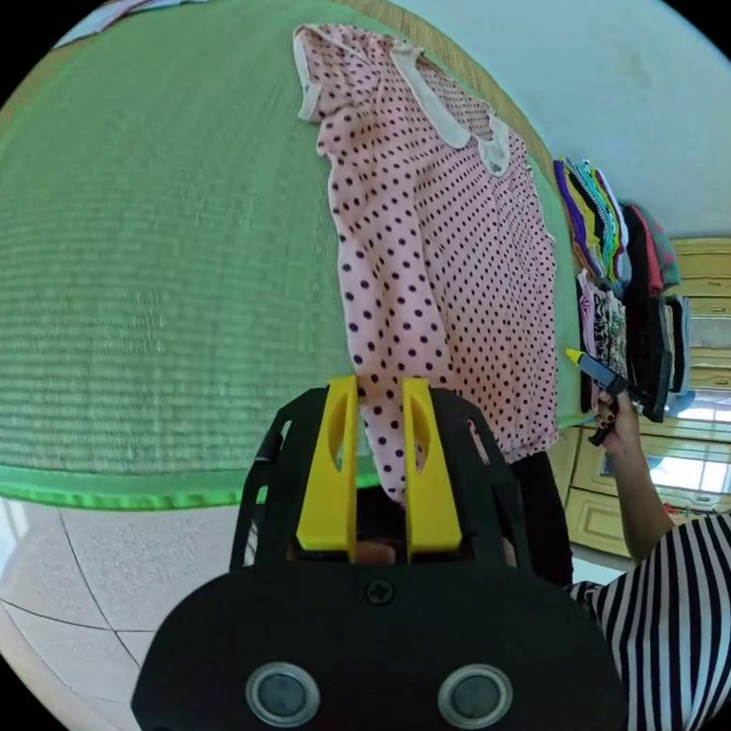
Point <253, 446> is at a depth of 17 centimeters.
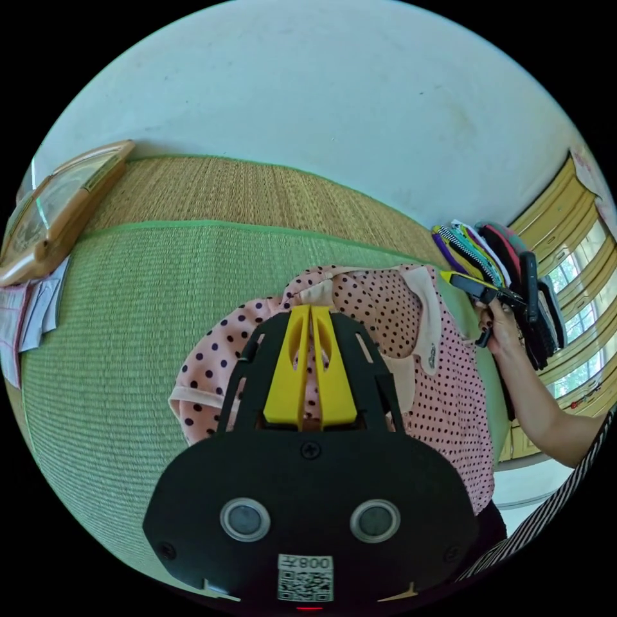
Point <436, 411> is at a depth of 26 centimeters.
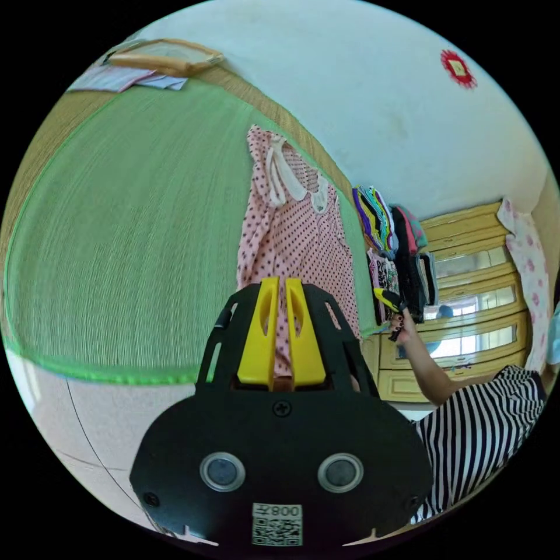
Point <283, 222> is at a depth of 39 centimeters.
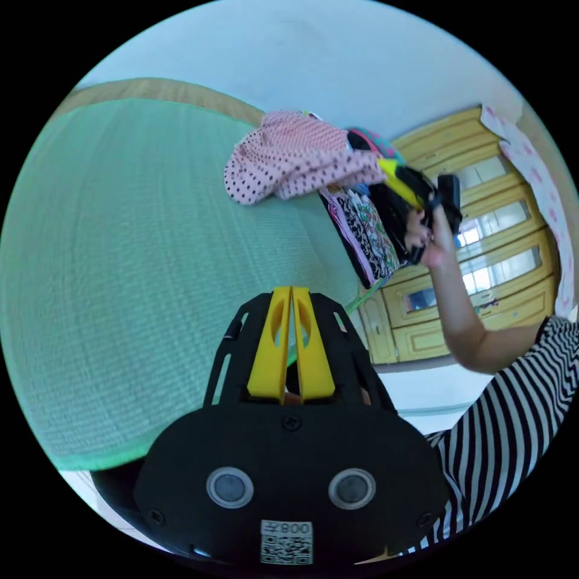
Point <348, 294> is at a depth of 54 centimeters.
